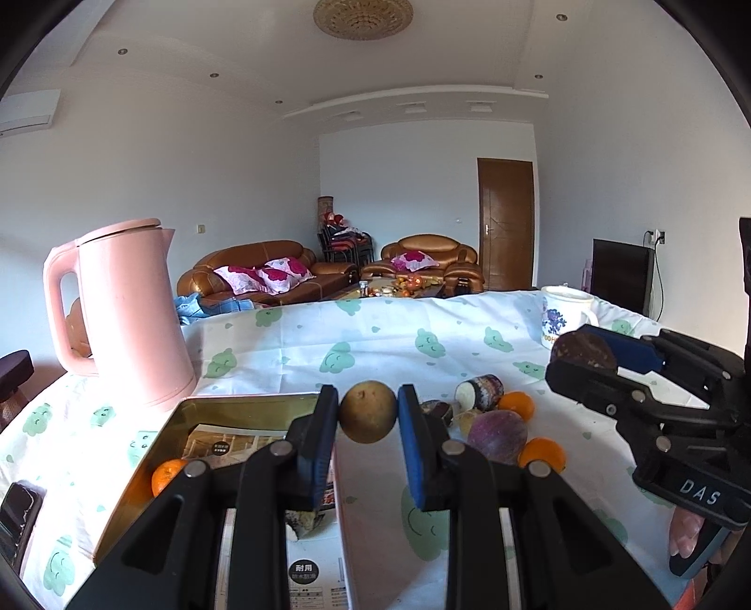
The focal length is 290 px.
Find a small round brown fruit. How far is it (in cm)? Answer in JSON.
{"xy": [367, 412], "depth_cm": 11.1}
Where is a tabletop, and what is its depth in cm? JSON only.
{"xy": [376, 338], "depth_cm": 44.8}
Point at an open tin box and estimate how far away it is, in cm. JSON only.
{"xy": [244, 405], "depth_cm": 24.5}
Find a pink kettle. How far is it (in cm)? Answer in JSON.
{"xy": [127, 315], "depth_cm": 23.7}
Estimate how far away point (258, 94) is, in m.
2.58
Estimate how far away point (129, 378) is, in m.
0.25
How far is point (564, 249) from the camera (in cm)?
280.2
